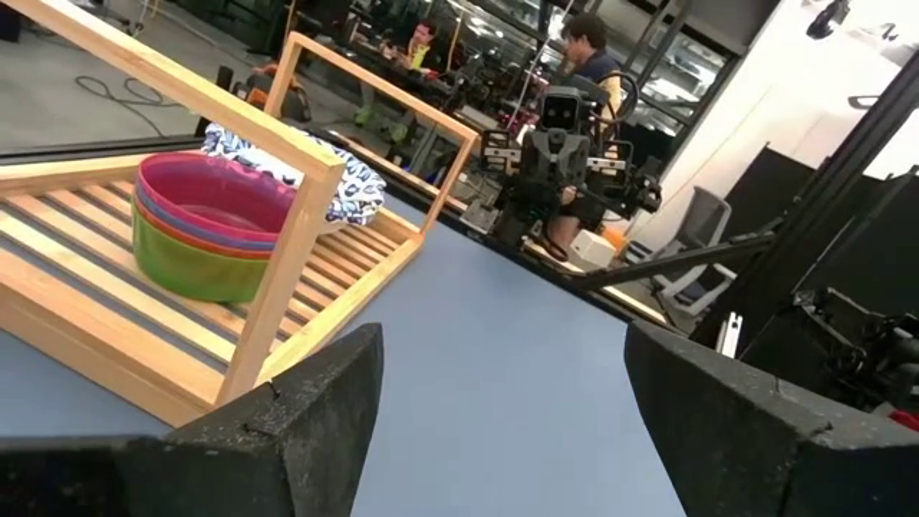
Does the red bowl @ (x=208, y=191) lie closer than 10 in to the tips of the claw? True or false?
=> False
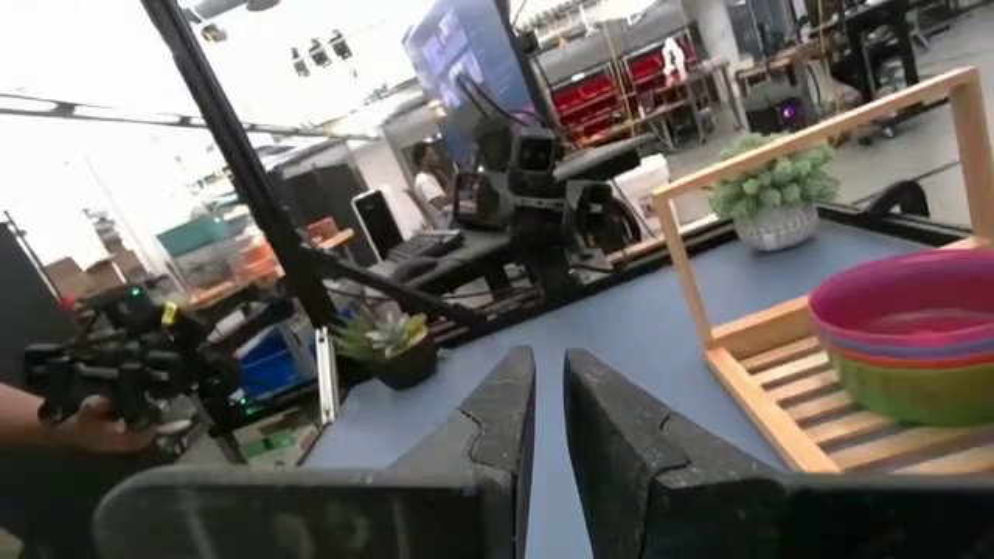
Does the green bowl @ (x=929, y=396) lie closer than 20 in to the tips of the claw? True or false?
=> True
